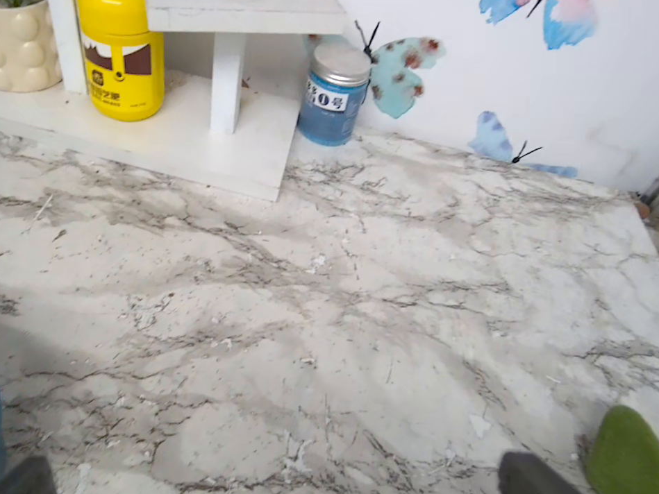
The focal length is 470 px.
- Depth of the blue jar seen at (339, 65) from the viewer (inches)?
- About 18.3 inches from the camera.
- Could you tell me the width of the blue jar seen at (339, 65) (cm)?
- It's about 5.9 centimeters across.
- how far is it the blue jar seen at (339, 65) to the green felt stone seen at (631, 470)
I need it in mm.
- It comes to 375 millimeters.
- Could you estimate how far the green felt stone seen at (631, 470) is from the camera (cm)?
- I'd estimate 29.9 centimeters.
